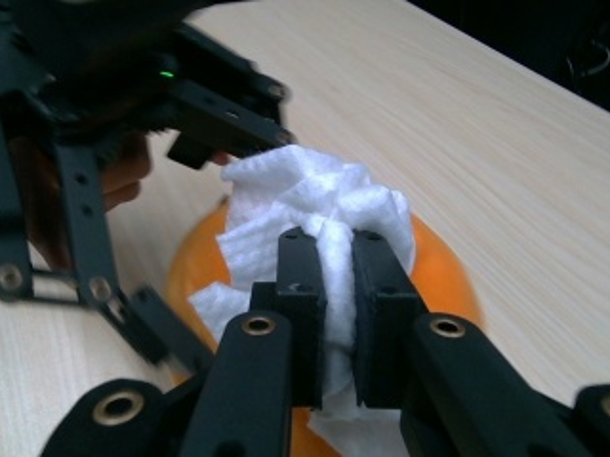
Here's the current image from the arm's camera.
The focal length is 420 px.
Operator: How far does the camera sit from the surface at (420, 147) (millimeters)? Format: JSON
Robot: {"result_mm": 364}
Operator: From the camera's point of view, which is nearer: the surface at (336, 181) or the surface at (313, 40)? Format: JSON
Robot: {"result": "surface at (336, 181)"}
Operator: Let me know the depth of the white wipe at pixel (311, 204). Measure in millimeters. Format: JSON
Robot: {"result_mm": 109}
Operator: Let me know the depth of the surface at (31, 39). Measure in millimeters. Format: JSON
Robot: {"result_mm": 106}
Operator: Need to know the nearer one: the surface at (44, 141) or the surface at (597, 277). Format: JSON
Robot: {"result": "surface at (44, 141)"}
